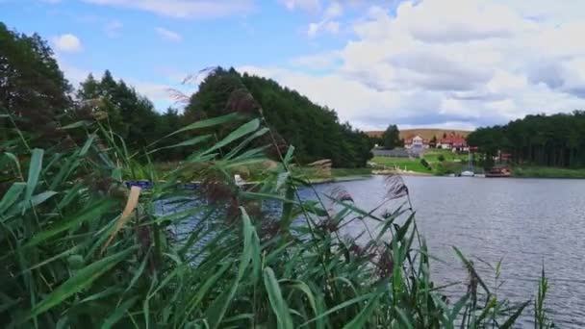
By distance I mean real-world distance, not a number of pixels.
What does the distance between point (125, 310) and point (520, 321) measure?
9.67m

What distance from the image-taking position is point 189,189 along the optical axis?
343 cm

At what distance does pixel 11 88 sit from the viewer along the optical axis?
3.37 metres

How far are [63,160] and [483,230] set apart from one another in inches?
1092

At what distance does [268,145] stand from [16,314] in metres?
1.59

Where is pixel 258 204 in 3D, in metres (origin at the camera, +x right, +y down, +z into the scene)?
(-0.19, 0.22, 3.18)

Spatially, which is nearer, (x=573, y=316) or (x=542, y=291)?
(x=542, y=291)

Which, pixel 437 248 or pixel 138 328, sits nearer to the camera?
pixel 138 328

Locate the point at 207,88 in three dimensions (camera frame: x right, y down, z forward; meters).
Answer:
(-0.49, -0.43, 3.24)

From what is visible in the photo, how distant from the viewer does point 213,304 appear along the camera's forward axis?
301cm

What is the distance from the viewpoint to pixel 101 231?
3.07m

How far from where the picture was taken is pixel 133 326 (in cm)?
301

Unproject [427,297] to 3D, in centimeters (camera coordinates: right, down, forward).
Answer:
(100, 99, 420)

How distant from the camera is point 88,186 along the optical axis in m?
3.21

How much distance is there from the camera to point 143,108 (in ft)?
27.4

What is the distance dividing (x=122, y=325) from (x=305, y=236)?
127 centimetres

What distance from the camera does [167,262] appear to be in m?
3.40

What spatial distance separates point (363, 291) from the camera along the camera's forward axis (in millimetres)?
3619

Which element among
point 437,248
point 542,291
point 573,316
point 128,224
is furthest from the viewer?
point 437,248

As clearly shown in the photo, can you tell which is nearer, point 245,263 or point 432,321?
point 245,263

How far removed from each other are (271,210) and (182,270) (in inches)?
26.7

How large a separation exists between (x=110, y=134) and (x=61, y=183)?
44cm

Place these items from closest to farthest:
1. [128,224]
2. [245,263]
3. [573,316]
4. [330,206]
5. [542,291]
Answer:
1. [245,263]
2. [128,224]
3. [330,206]
4. [542,291]
5. [573,316]
